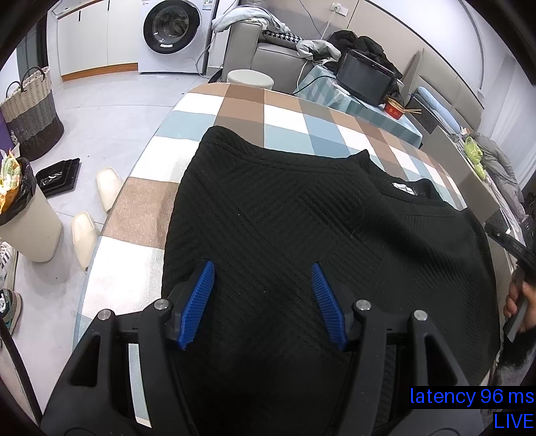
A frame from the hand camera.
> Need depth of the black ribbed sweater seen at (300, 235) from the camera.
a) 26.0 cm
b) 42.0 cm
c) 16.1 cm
c
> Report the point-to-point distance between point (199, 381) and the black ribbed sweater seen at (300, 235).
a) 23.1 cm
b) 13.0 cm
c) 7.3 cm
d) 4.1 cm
b
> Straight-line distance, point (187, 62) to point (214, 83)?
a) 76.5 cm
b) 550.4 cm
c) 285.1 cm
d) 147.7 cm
d
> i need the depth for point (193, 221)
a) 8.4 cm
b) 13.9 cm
b
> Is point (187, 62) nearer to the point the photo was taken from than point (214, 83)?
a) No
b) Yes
a
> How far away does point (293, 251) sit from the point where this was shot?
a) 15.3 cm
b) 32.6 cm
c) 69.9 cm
a
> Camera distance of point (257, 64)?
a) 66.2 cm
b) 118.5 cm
b
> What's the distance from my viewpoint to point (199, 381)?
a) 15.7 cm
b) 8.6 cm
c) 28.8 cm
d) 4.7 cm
b
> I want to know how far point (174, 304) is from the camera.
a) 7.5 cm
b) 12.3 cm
a
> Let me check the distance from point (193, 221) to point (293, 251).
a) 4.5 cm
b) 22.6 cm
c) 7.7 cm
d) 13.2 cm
c
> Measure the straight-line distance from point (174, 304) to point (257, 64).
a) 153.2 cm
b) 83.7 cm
a
